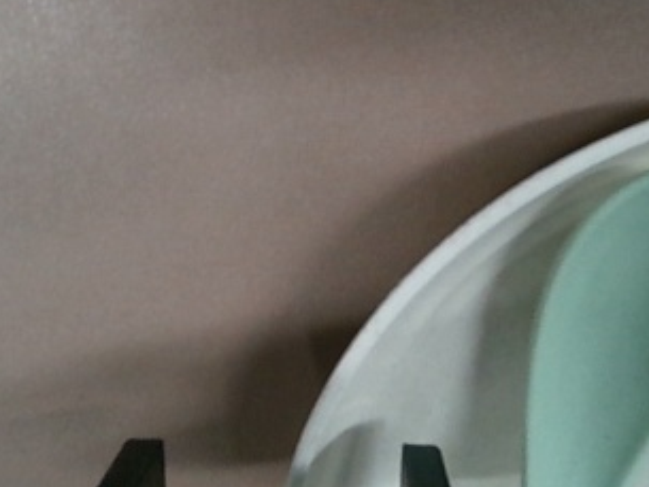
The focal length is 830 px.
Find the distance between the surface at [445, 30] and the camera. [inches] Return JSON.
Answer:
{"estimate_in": 6.0}
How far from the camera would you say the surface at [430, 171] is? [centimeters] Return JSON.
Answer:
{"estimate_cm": 16.0}
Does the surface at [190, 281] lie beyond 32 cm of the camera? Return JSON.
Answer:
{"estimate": false}
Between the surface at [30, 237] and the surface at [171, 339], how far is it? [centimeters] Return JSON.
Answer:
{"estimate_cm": 3.5}
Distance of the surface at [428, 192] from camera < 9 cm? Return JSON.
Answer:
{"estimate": false}
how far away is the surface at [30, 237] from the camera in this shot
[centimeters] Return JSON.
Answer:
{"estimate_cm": 16.4}
